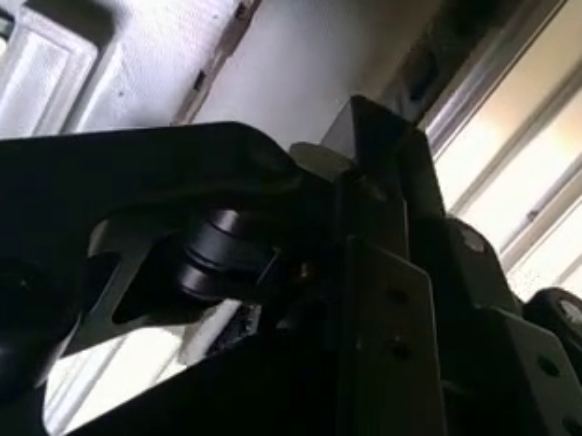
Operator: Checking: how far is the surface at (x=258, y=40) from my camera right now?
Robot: 0.160 m
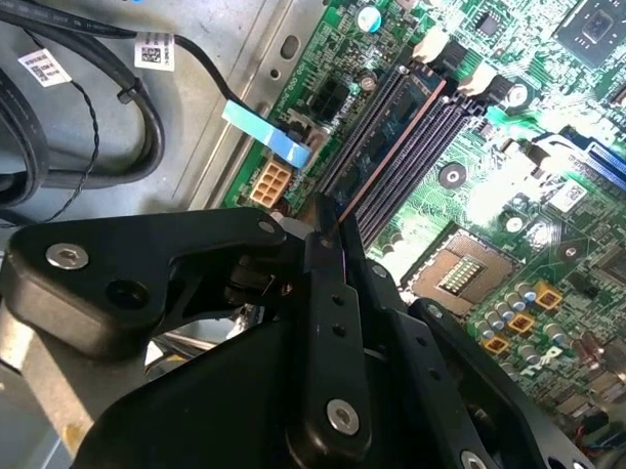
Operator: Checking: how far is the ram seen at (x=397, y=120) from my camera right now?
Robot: 0.156 m
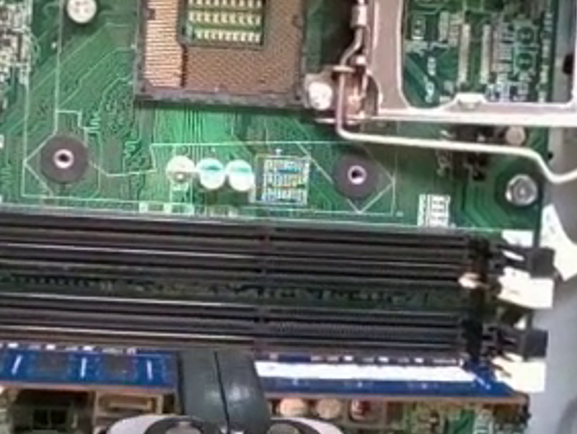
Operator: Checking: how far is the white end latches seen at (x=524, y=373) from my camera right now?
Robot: 0.208 m
